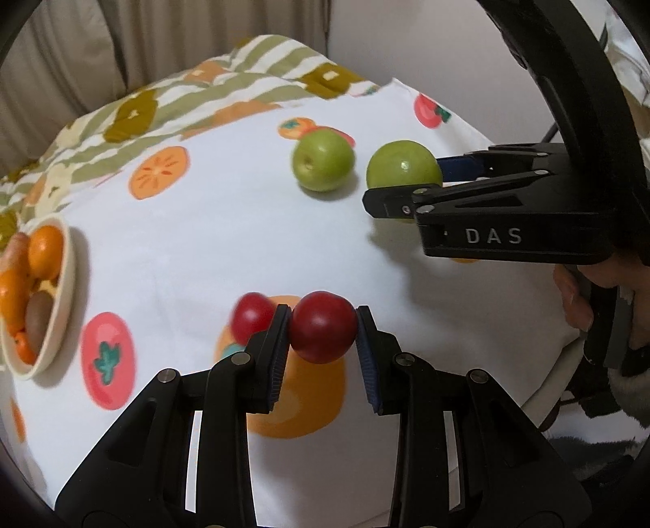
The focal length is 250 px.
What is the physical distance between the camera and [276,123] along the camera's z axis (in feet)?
0.90

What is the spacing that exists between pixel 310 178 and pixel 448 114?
19.7 centimetres

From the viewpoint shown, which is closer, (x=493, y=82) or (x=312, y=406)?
(x=312, y=406)

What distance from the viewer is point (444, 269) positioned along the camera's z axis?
185mm

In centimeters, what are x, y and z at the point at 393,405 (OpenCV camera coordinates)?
(2.1, 4.9, 6.4)

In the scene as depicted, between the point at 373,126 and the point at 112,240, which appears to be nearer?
the point at 112,240

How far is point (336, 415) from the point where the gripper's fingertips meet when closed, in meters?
0.07

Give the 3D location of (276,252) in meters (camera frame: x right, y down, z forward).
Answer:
(-0.035, 0.004, 0.188)

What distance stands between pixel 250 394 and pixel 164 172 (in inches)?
10.27

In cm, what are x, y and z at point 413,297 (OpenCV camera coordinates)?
(6.6, 3.7, 17.3)

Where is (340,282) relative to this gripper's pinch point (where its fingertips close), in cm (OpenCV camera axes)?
(1.2, -1.0, 4.7)

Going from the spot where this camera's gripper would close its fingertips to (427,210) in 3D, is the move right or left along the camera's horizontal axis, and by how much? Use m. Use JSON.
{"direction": "right", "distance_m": 0.042}

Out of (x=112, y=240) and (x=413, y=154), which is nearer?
(x=413, y=154)

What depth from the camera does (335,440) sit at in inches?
4.82

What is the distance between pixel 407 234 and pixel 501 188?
0.376 ft

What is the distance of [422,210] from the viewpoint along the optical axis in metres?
0.10

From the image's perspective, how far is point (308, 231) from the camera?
19.8 centimetres

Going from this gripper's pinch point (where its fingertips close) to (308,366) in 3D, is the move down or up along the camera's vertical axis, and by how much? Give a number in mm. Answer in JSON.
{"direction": "down", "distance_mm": 41}

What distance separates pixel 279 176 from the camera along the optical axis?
0.23m

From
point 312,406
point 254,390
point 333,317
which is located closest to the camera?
point 254,390

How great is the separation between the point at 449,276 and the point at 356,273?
0.08 meters

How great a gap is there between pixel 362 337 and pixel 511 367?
154 millimetres

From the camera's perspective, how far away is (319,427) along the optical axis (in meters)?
0.13

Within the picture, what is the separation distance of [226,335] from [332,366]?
7.4cm

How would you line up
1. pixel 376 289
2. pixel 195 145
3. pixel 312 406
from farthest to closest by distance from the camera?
pixel 195 145 > pixel 376 289 > pixel 312 406

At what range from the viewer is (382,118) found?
0.29 m

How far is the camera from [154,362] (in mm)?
138
